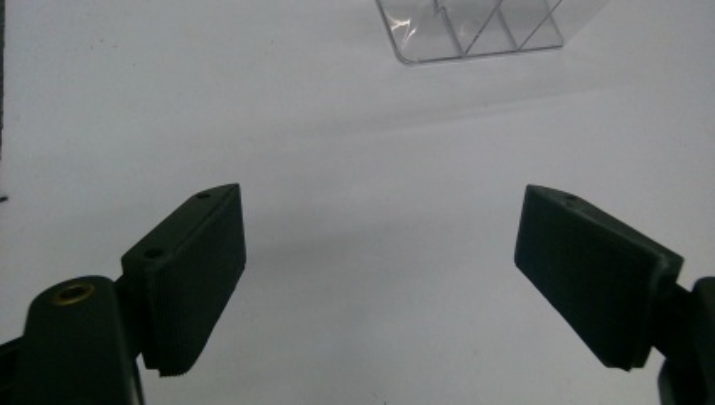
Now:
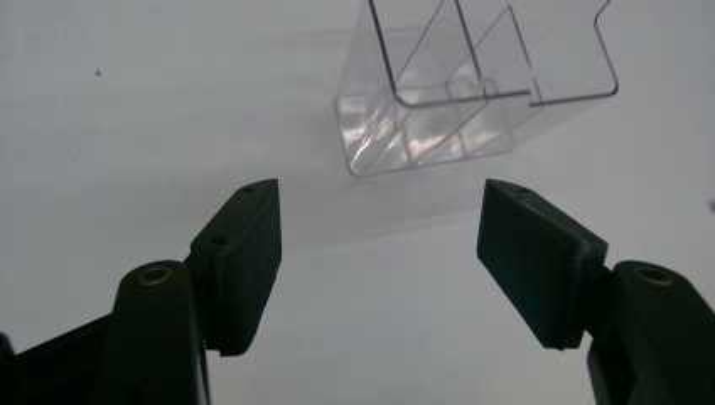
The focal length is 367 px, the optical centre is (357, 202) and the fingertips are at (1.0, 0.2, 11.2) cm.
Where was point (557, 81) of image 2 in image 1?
out of view
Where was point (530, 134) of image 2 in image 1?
[575, 24]
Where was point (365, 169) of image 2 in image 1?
[414, 56]
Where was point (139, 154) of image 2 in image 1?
[173, 36]
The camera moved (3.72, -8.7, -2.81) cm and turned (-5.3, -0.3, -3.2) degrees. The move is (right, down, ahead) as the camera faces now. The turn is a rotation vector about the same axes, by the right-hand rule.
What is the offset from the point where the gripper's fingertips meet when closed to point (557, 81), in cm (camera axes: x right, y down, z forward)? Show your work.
Same point in image 1: out of view, so can't triangulate
Depth ≈ 25.3 cm
Right of the camera = (x - centre x) · depth / focal length = (557 - 357) · 25.3 / 367 = 13.8 cm
Down from the camera = (y - centre y) · depth / focal length = (81 - 202) · 25.3 / 367 = -8.3 cm
Offset = (right, down, depth) - fingertips = (13.8, -8.3, 25.3) - (1.0, 0.2, 11.2) = (12.8, -8.5, 14.1) cm
Would closing now pinch that exact spot? no
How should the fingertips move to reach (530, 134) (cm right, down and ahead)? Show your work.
Same point in image 1: (575, 24)
Lens distortion: small
Corrected for the turn = (575, 24) rotated by (5.3, 0.3, 3.2) degrees = (600, -7)
Disparity in y = -7 - 134 = -141 px
Pixels from centre = -7 - 202 = -209 px
Depth = (focal length · move down - pixels from centre · move ahead) / disparity = (367 · (-8.7) - (-209) · (-2.81)) / (-141) = (-3192.9 - 587.29) / (-141) = -3780.19 / (-141) = 26.8 cm
Right of the camera = (x - centre x) · depth / focal length = (530 - 357) · 26.8 / 367 = 12.6 cm
Down from the camera = (y - centre y) · depth / focal length = (134 - 202) · 26.8 / 367 = -5.0 cm
Offset = (right, down, depth) - fingertips = (12.6, -5.0, 26.8) - (1.0, 0.2, 11.2) = (11.6, -5.2, 15.6) cm
Would closing now pinch that exact spot? no
